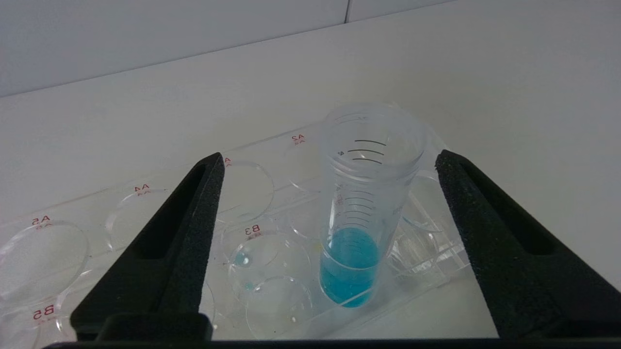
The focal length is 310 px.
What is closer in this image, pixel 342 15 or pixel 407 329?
pixel 407 329

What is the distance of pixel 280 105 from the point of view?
26.9 cm

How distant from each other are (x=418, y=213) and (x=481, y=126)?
0.117 m

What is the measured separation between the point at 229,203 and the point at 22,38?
0.189 m

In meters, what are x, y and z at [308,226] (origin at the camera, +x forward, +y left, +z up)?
(0.207, -0.001, -0.036)

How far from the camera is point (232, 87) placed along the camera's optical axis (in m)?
0.276

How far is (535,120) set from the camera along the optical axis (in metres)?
0.288

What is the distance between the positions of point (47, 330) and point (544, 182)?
0.348 metres

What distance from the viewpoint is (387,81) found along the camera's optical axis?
0.297m

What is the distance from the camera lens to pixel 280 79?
0.287 metres

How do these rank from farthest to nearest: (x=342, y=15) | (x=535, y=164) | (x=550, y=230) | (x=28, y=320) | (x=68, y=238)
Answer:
1. (x=342, y=15)
2. (x=535, y=164)
3. (x=550, y=230)
4. (x=68, y=238)
5. (x=28, y=320)

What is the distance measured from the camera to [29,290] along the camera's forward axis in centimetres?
17.6

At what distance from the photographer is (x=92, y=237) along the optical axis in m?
0.195

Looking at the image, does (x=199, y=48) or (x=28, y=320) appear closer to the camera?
(x=28, y=320)

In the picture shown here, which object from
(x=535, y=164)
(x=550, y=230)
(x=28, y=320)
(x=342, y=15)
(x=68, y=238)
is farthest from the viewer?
(x=342, y=15)

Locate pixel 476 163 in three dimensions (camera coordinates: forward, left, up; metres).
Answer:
(0.254, -0.138, 0.007)

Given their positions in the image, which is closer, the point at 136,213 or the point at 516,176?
the point at 136,213

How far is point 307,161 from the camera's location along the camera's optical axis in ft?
0.781

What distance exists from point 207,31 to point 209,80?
4.4cm

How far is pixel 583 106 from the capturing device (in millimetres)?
304

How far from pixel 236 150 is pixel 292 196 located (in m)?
0.058

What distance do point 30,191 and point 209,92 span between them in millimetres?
145

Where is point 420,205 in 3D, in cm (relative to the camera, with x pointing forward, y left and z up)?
(22.6, -8.2, -2.4)
